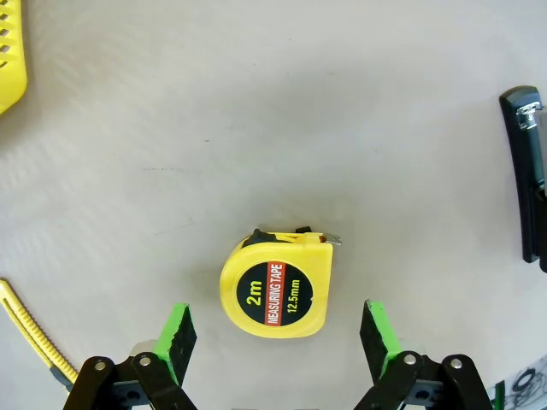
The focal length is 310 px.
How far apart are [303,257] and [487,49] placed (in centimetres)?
16.4

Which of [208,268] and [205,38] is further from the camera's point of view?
[208,268]

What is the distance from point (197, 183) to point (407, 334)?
168 millimetres

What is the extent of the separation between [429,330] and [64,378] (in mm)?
299

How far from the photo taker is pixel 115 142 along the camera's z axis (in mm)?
154

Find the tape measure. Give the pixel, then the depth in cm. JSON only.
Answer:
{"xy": [275, 289], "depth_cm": 15.4}

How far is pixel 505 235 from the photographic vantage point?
0.169 m

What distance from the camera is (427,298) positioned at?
0.597 ft

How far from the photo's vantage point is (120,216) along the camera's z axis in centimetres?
16.7

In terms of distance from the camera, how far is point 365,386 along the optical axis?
0.206m

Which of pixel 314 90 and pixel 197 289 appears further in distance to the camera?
pixel 197 289

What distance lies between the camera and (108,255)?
17.5cm

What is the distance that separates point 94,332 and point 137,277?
7.2cm

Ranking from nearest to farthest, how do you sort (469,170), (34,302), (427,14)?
(427,14) → (469,170) → (34,302)

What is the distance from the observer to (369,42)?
13.8cm

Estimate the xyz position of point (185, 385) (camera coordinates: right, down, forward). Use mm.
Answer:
(-68, 132, 208)

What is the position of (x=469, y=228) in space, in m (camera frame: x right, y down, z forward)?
(0.122, 0.009, 0.167)

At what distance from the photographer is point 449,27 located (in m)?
0.132
